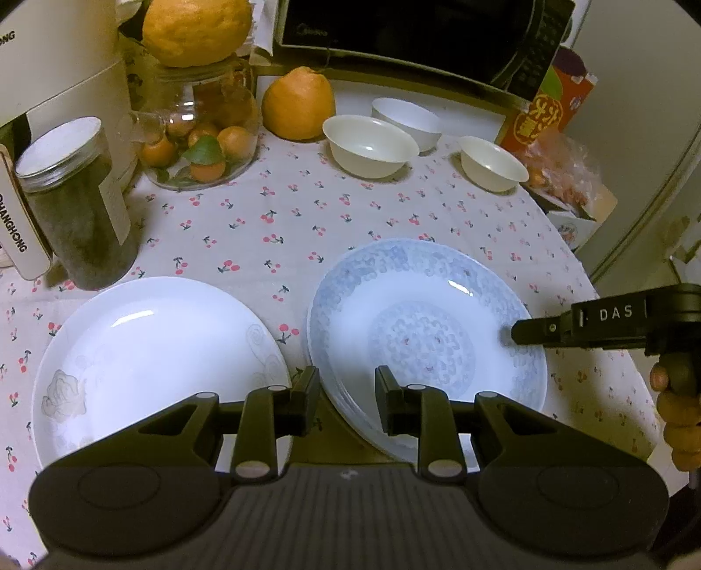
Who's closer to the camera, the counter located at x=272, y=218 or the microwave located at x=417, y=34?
counter
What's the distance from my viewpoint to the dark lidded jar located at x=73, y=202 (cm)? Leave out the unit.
14.5
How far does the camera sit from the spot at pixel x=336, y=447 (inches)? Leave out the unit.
7.0
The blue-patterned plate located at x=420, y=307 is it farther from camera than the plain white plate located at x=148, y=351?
Yes
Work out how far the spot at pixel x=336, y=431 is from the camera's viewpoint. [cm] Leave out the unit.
18.3
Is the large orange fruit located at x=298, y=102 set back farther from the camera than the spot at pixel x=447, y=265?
Yes
